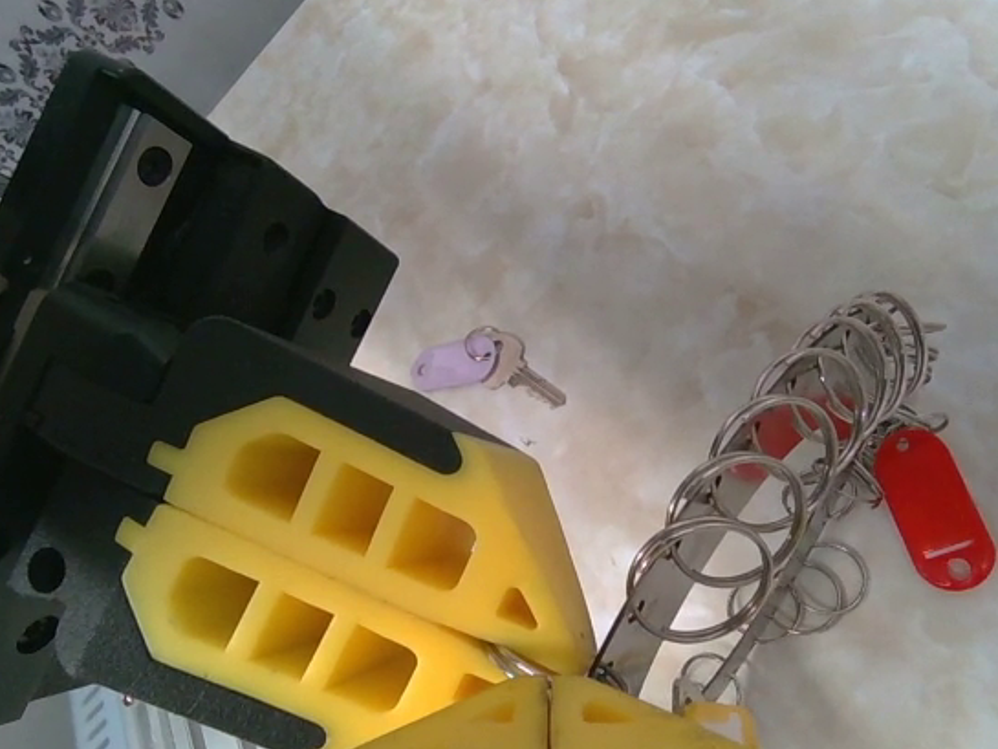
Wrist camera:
After spinning the image half a turn, is the red key at pixel column 947, row 542 on the right-hand side? no
Treating the picture as a map oriented with south at the top, which is further south: the lilac key at pixel column 464, row 361 or the red key at pixel column 947, row 542? the lilac key
Picture this frame reflected across its vertical center line. On which side of the lilac key at pixel column 464, row 361, right or left, does the red key at pixel column 947, row 542 land? left
